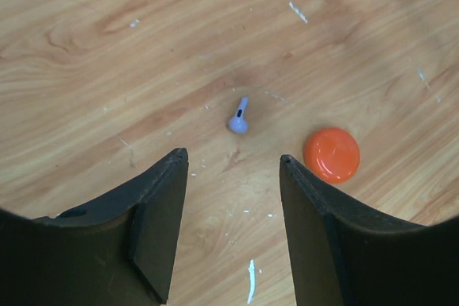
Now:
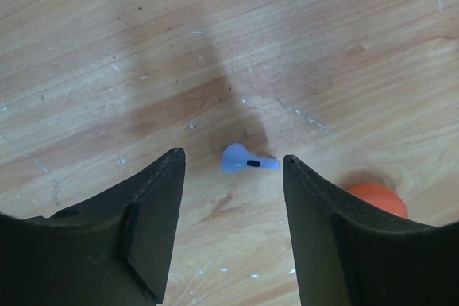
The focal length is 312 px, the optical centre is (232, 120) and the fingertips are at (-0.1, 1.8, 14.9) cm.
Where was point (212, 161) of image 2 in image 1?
[223, 127]
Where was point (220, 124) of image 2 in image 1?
[223, 104]
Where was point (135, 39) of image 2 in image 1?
[171, 64]
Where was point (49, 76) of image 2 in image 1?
[128, 88]
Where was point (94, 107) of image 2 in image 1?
[152, 102]
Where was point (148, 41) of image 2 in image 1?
[177, 65]
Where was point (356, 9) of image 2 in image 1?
[281, 36]
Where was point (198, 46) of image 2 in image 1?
[203, 64]
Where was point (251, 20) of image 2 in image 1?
[228, 48]
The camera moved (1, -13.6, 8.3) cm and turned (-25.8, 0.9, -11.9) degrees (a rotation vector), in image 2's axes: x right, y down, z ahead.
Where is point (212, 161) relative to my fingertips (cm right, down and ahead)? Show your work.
In image 1: (223, 127)
Lens distortion: small
Corrected for the turn = (223, 127) rotated by (25.8, -0.9, 11.9) degrees = (231, -24)
Parallax in y = -24 - 161 = -185 px
Pixels from centre = -24 - 120 = -144 px
Depth = (focal length * move down - pixels from centre * move ahead) / parallax = (312 * (-13.6) - (-144) * 8.3) / (-185) = (-4243.2 - (-1195.2)) / (-185) = -3048 / (-185) = 16.5 cm
Right of the camera = (x - centre x) * depth / focal length = (212 - 232) * 16.5 / 312 = -1.1 cm
Down from the camera = (y - centre y) * depth / focal length = (161 - 120) * 16.5 / 312 = 2.2 cm
Offset = (right, down, depth) - fingertips = (-1.1, 2.2, 16.5) - (-0.1, 1.8, 14.9) = (-1.0, 0.4, 1.6) cm
If I closed now, would that point be between the fingertips? maybe
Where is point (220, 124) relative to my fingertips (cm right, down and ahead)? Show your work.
In image 1: (223, 104)
Lens distortion: small
Corrected for the turn = (223, 104) rotated by (25.8, -0.9, 11.9) degrees = (237, -52)
Parallax in y = -52 - 124 = -176 px
Pixels from centre = -52 - 120 = -172 px
Depth = (focal length * move down - pixels from centre * move ahead) / parallax = (312 * (-13.6) - (-172) * 8.3) / (-176) = (-4243.2 - (-1427.6)) / (-176) = -2815.6 / (-176) = 16.0 cm
Right of the camera = (x - centre x) * depth / focal length = (220 - 232) * 16.0 / 312 = -0.6 cm
Down from the camera = (y - centre y) * depth / focal length = (124 - 120) * 16.0 / 312 = 0.2 cm
Offset = (right, down, depth) - fingertips = (-0.6, 0.2, 16.0) - (-0.1, 1.8, 14.9) = (-0.5, -1.6, 1.1) cm
If I closed now, would that point be between the fingertips? no
